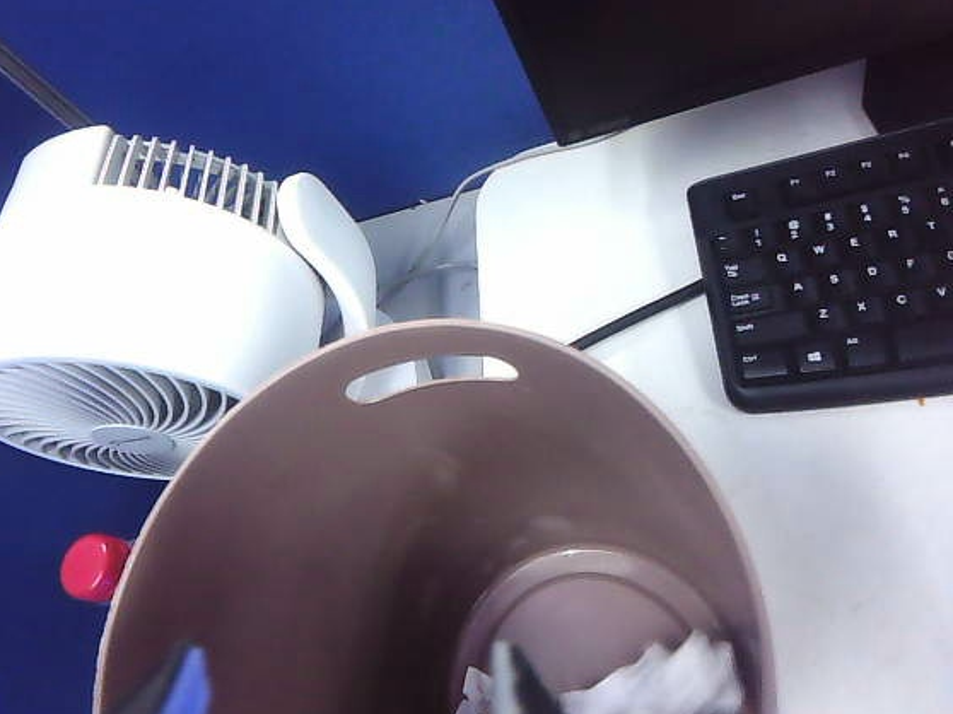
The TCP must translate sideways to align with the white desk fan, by 0.142 metres to the left.
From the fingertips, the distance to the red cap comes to 0.340 metres.
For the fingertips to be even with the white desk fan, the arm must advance 0.271 metres.
